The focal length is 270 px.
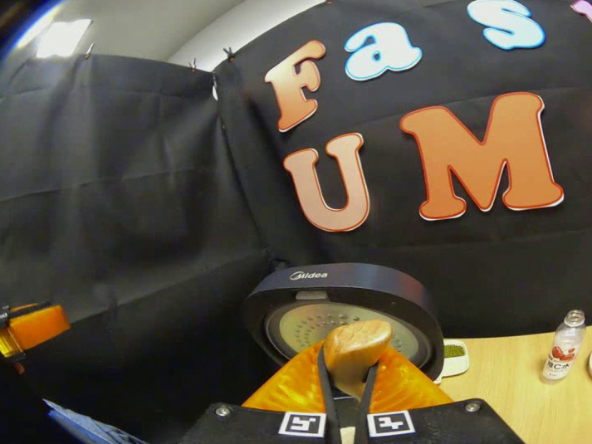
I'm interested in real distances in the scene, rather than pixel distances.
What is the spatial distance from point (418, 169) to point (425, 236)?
0.195m

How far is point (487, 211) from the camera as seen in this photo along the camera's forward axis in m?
0.493

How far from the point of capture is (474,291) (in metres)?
0.542

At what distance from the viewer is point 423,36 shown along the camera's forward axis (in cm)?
48.0

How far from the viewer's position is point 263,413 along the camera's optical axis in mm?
65

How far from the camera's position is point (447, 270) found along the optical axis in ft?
1.924

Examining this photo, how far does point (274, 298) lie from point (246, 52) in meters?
1.187

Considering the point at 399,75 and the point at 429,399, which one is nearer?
the point at 429,399

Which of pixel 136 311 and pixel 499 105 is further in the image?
pixel 136 311

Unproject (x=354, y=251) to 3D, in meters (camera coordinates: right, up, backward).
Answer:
(0.174, -0.103, -0.778)

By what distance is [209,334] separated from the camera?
0.762 m

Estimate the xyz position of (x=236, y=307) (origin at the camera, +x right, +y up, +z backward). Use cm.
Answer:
(-22.2, -34.0, -87.9)

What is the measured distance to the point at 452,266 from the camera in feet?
1.887

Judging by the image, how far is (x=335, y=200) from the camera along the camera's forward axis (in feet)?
2.599

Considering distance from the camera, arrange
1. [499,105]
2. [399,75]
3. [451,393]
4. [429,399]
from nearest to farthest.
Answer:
[429,399] < [451,393] < [499,105] < [399,75]

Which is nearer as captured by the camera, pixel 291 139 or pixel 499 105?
pixel 499 105

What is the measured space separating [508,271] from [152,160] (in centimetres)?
112.0

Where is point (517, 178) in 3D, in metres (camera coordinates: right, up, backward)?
(0.489, 0.116, -0.428)

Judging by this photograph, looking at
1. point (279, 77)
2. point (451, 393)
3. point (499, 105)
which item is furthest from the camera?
point (279, 77)

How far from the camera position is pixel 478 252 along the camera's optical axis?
52.4 centimetres

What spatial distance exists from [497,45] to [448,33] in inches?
5.46

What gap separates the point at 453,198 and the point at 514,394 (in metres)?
0.538

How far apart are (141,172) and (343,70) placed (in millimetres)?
726
